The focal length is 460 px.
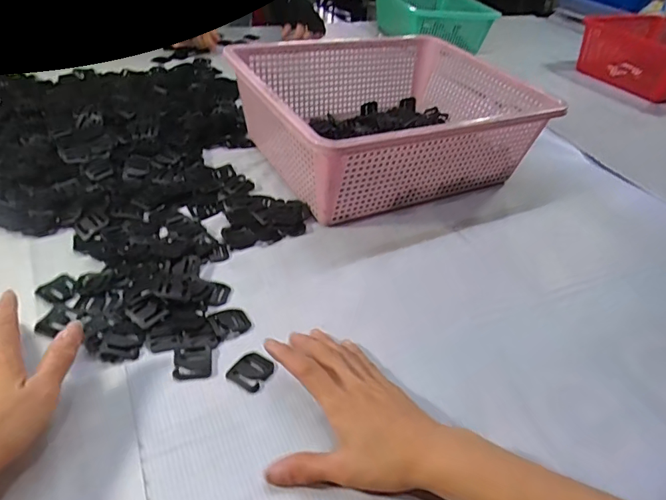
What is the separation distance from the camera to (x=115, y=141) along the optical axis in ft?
1.992

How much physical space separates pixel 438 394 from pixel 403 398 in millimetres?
54

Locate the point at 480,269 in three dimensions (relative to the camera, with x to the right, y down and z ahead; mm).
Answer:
(163, 22, 509)

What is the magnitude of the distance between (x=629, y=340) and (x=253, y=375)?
1.165 ft

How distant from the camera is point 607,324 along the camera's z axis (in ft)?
1.506

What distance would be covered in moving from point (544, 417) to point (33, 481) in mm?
377

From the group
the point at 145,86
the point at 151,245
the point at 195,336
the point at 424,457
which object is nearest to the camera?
the point at 424,457

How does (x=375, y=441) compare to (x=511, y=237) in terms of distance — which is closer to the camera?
(x=375, y=441)

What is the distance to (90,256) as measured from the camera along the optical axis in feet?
1.548

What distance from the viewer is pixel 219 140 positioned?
684 mm

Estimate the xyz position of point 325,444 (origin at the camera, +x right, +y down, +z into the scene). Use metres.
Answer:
(-0.006, 0.144, 0.342)

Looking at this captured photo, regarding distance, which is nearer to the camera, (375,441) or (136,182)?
(375,441)

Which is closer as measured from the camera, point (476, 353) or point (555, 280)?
point (476, 353)

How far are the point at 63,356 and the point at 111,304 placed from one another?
0.333 feet

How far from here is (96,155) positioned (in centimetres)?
58.4

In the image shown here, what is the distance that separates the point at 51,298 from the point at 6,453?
0.181 meters

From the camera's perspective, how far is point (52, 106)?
2.132 ft

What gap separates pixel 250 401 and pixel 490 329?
231mm

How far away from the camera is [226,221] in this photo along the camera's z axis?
21.06 inches

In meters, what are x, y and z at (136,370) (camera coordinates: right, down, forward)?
(-0.161, 0.099, 0.379)

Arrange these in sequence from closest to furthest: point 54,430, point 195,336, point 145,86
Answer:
point 54,430 < point 195,336 < point 145,86

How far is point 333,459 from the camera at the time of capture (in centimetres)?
31.6

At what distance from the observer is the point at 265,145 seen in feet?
2.246
